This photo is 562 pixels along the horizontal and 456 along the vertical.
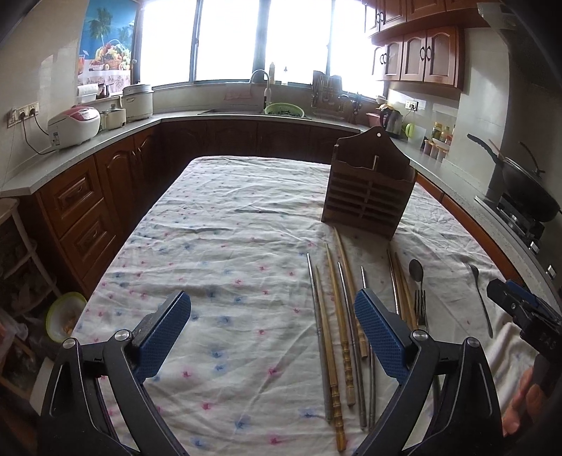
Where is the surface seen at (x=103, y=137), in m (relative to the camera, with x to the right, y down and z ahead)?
(-0.900, -0.499, 0.827)

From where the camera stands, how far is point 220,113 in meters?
1.31

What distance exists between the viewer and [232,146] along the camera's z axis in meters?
1.41

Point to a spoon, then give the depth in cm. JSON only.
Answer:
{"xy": [416, 272], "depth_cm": 27.4}

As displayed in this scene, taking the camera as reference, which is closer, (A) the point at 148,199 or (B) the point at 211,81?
(A) the point at 148,199

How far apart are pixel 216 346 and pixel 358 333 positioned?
15.1cm

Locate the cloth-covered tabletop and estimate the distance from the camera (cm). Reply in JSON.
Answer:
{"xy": [225, 225], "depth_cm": 35.0}

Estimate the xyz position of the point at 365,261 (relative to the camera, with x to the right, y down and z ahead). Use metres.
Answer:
(0.144, 0.048, 0.304)

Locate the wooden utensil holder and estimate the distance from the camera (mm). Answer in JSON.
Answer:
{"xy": [369, 189], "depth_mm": 326}

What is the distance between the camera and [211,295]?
0.775ft

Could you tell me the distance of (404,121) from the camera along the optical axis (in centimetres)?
144.9

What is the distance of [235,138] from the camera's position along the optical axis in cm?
136.9

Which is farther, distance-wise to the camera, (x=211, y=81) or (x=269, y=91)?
(x=211, y=81)

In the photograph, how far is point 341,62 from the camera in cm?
157.2

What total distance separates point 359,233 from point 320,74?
1719 mm

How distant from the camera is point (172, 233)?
0.32 metres

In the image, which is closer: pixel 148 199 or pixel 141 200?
pixel 141 200

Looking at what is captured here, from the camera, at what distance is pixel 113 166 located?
875 mm

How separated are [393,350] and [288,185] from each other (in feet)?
1.50

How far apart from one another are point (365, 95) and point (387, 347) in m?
2.35
